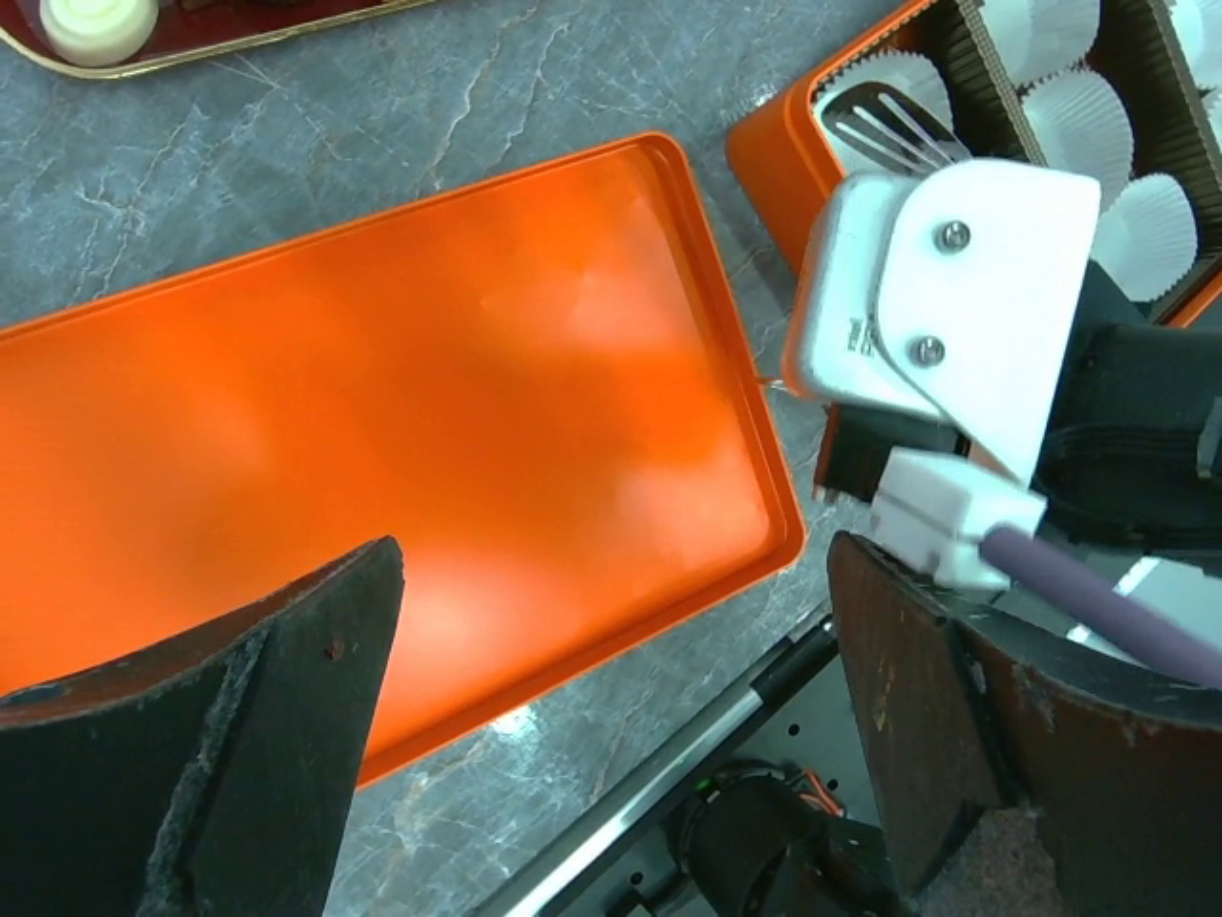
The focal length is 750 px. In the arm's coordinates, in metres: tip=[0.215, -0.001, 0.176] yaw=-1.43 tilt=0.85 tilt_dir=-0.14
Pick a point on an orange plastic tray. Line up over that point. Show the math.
Orange plastic tray: at (499, 373)
Where the gripper would land: (495, 478)
Error right in the picture ≈ 0.002 m
Error up in the picture ≈ 0.043 m
Picture right, in the arm's axes = (cos(yaw), sin(yaw)) = (cos(-1.43), sin(-1.43)) = (0.140, -0.990)
Picture up, in the arm's axes = (-sin(yaw), cos(yaw)) = (0.990, 0.140)
Move = error right × picture right + error up × picture up = 0.002 × (0.140, -0.990) + 0.043 × (0.990, 0.140) = (0.043, 0.004) m
Target = tip + move = (0.215, -0.001) + (0.043, 0.004) = (0.258, 0.003) m
Length of the move = √(0.043² + 0.004²) = 0.043 m
Already lined up (within 0.02 m)? 0.043 ≥ 0.02, so no
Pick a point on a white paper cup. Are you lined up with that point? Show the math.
White paper cup: at (1148, 230)
Where the gripper would land: (495, 478)
Error right in the picture ≈ 0.331 m
Error up in the picture ≈ 0.118 m
Picture right, in the arm's axes = (cos(yaw), sin(yaw)) = (cos(-1.43), sin(-1.43)) = (0.140, -0.990)
Picture up, in the arm's axes = (-sin(yaw), cos(yaw)) = (0.990, 0.140)
Move = error right × picture right + error up × picture up = 0.331 × (0.140, -0.990) + 0.118 × (0.990, 0.140) = (0.163, -0.311) m
Target = tip + move = (0.215, -0.001) + (0.163, -0.311) = (0.378, -0.312) m
Length of the move = √(0.163² + (-0.311)²) = 0.351 m
Lined up (within 0.02 m)? 0.351 ≥ 0.02, so no
